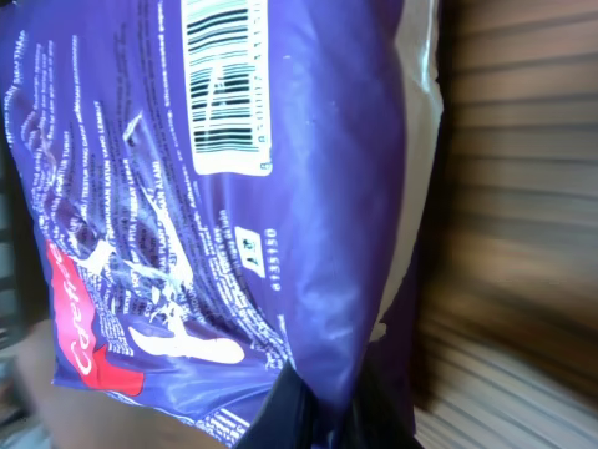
camera-to-point at (x=355, y=266) distance (m) = 0.081
3D distance between the point at (x=351, y=135) and the point at (x=383, y=243) (m) = 0.023
3D distance between the point at (x=356, y=359) and the point at (x=353, y=294) (m) = 0.012
the point at (x=383, y=243) z-depth (m) = 0.083
range the point at (x=467, y=187) to the point at (x=577, y=381) (m) = 0.048
